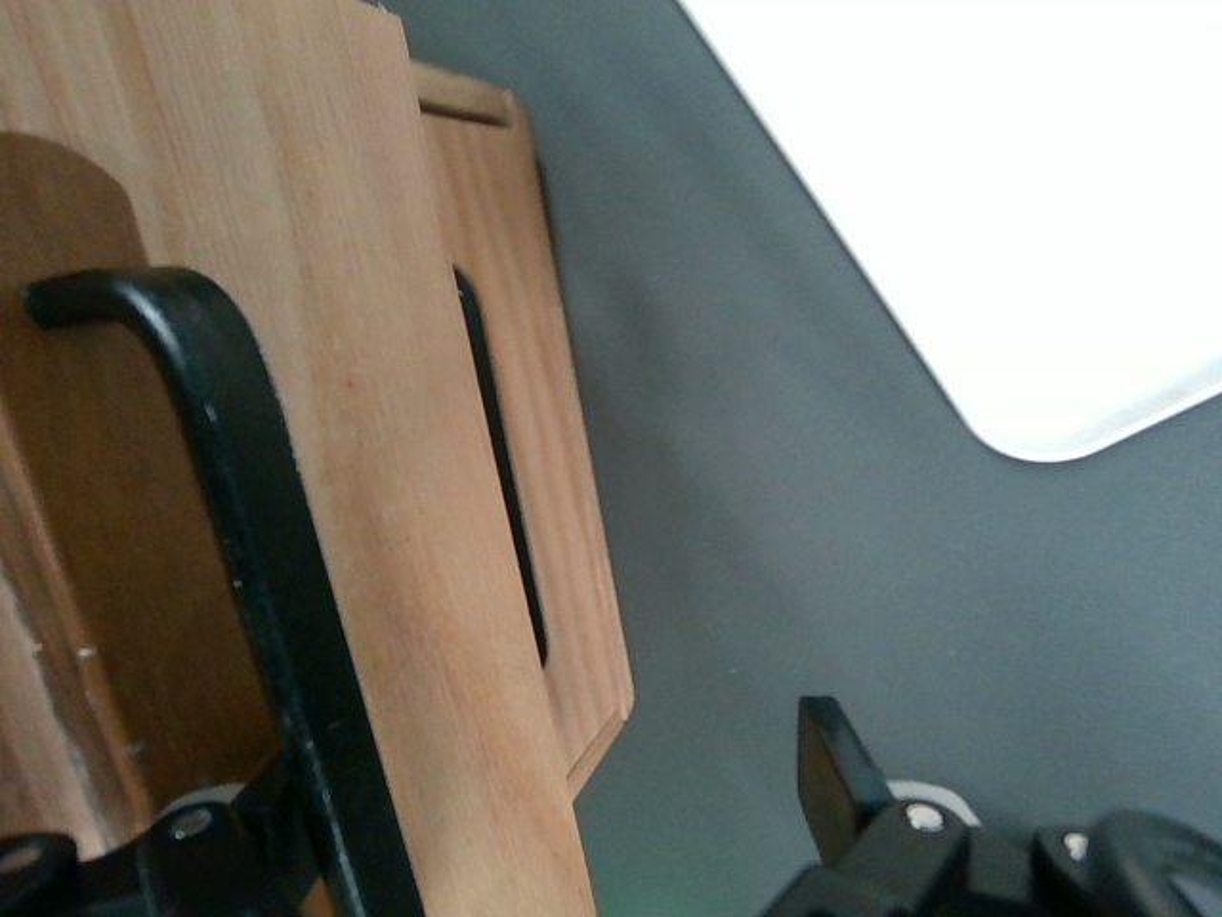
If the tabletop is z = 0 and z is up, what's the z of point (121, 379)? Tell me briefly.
Its height is 10.6 inches.
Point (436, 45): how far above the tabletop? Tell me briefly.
Its height is 0.0 inches.
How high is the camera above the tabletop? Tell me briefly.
It's 13.8 inches up.
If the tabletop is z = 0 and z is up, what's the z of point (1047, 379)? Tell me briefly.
It's 0.0 inches up.
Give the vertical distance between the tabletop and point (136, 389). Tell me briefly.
It's 10.5 inches up.
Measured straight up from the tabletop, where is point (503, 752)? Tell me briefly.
It's 8.3 inches up.
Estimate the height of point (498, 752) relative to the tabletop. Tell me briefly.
Its height is 8.4 inches.
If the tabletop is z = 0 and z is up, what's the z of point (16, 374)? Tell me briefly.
It's 11.2 inches up.
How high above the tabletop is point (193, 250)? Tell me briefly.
It's 9.9 inches up.
